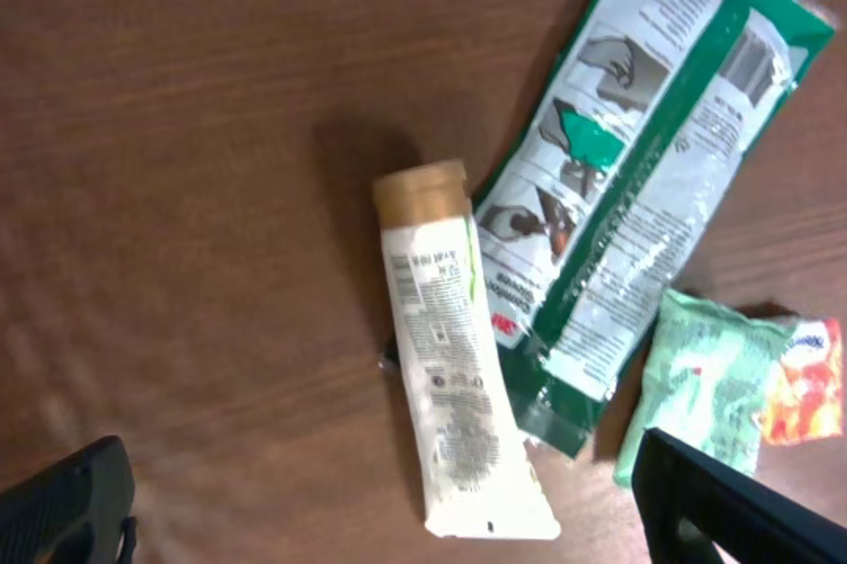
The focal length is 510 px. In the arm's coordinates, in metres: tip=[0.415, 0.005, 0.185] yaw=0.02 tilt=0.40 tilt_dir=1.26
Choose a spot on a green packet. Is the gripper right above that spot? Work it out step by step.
Green packet: at (678, 72)
Where the gripper would land: (335, 316)
Error right in the picture ≈ 0.193 m
Error up in the picture ≈ 0.141 m
Picture right, in the arm's axes = (cos(yaw), sin(yaw)) = (cos(0.02), sin(0.02)) = (1.000, 0.020)
Picture up, in the arm's axes = (-sin(yaw), cos(yaw)) = (-0.020, 1.000)
Move = error right × picture right + error up × picture up = 0.193 × (1.000, 0.020) + 0.141 × (-0.020, 1.000) = (0.190, 0.145) m
Target = tip + move = (0.415, 0.005) + (0.190, 0.145) = (0.605, 0.150) m
Distance to move = √(0.190² + 0.145²) = 0.239 m
Lined up (within 0.02 m)? 0.239 ≥ 0.02, so no
